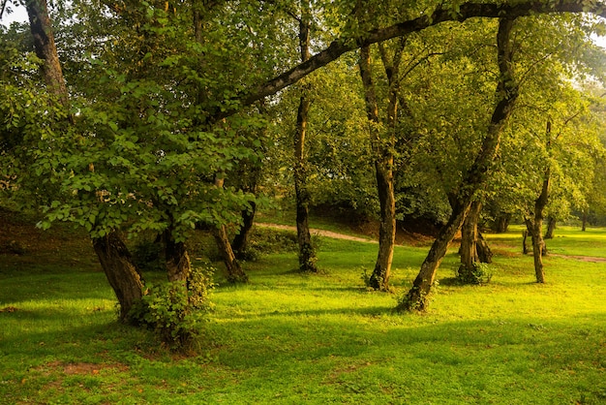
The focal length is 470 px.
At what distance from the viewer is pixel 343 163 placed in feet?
67.7

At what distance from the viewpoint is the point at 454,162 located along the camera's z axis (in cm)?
1655

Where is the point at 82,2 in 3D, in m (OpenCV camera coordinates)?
(-5.69, -5.16, 12.02)

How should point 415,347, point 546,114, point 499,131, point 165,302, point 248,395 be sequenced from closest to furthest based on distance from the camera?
point 248,395 → point 165,302 → point 415,347 → point 499,131 → point 546,114

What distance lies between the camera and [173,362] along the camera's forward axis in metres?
8.39

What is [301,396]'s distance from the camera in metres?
7.01

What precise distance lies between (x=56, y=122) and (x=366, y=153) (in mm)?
11855

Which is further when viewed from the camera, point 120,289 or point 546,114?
point 546,114

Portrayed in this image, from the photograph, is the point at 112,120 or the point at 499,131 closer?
the point at 112,120

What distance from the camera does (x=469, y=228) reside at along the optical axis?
824 inches

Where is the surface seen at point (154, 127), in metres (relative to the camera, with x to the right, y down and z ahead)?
(-2.37, -1.20, 7.43)

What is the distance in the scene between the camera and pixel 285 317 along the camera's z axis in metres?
12.5

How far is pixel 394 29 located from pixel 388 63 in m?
7.68

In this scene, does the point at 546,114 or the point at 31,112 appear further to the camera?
the point at 546,114

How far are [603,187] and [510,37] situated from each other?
1495 inches

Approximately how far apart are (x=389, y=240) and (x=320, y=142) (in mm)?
5909

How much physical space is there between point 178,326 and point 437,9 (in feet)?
25.8

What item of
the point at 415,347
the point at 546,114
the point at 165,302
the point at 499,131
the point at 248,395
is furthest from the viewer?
the point at 546,114

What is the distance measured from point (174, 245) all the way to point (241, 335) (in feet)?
9.60

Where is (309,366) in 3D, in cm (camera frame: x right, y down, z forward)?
(12, 300, 852)

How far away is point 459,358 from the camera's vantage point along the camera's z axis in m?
9.13

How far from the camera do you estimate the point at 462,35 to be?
16.4 metres

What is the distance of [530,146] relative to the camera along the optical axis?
16.0m
